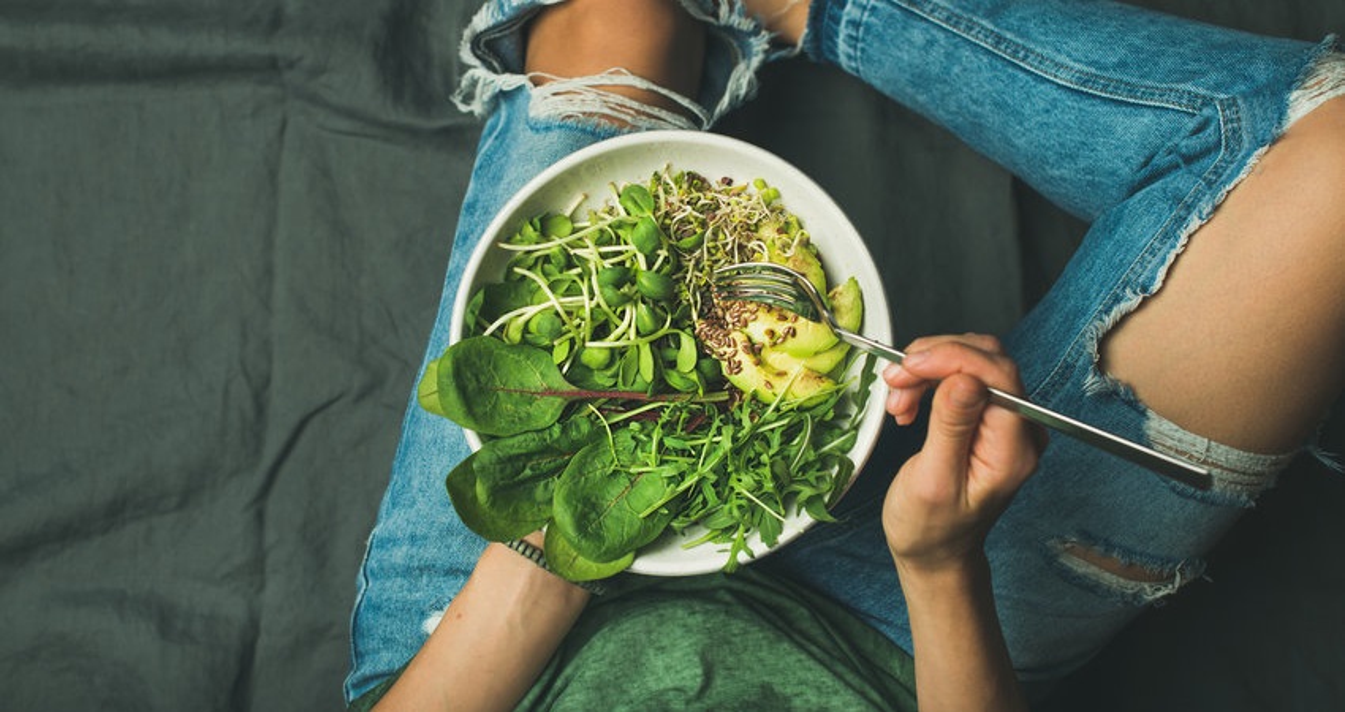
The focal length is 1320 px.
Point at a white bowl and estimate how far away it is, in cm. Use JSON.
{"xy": [712, 166], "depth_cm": 56.5}
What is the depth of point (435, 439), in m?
0.668
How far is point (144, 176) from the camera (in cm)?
79.9
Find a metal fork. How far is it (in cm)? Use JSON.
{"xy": [818, 310], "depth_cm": 53.1}
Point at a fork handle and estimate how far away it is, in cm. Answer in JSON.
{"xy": [1064, 423], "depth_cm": 45.0}
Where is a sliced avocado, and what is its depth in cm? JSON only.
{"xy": [768, 375], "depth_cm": 53.1}
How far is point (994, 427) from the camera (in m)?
0.469
